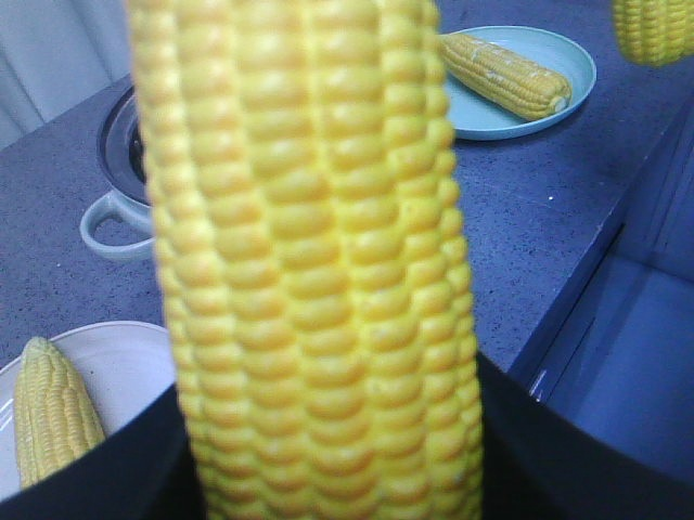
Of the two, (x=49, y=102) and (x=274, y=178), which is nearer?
(x=274, y=178)

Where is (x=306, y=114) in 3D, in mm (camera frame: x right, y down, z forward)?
(-4, -16, 68)

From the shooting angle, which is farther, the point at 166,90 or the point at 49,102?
the point at 49,102

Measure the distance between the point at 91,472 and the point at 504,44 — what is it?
612 mm

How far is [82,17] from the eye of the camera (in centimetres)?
66.6

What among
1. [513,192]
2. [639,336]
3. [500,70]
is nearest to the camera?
[513,192]

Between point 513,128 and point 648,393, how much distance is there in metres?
0.921

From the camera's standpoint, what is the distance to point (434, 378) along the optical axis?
7.9 centimetres

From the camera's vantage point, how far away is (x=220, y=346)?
0.244ft

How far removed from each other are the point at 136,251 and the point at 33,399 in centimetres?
11.9

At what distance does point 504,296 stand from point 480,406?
1.045 feet

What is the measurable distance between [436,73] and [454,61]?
500 millimetres

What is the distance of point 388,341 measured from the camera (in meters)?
0.075

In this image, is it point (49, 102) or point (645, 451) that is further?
point (645, 451)

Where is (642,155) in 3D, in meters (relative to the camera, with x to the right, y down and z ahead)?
(0.262, -0.072, 0.462)

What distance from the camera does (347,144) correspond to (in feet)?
0.230

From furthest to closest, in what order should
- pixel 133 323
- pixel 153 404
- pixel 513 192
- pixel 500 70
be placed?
pixel 500 70
pixel 513 192
pixel 133 323
pixel 153 404

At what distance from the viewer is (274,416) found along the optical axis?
7.5cm

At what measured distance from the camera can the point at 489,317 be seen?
0.378 metres

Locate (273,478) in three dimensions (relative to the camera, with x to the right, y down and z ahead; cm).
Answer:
(-0.9, 3.4, 7.8)

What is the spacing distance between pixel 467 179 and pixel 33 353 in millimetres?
365

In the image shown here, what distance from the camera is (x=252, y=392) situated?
0.075 metres

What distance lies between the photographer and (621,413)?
1110 millimetres
